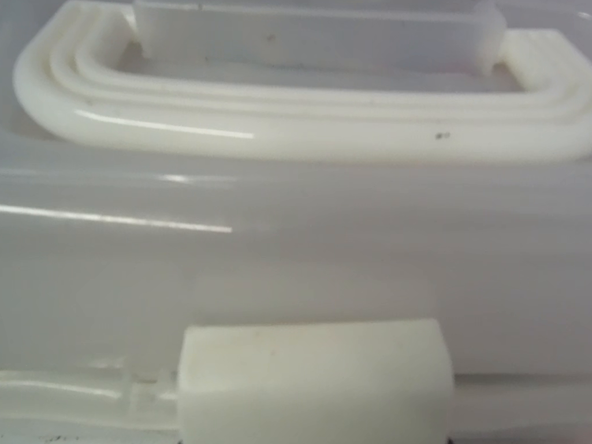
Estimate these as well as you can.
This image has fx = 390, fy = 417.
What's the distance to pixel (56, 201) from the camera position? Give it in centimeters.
6.4 cm
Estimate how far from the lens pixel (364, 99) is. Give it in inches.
2.9 in
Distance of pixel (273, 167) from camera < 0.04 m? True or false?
False
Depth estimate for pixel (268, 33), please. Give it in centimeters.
9.1 cm
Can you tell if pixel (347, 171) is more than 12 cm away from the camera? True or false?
False
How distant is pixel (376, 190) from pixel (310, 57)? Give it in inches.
1.7 in
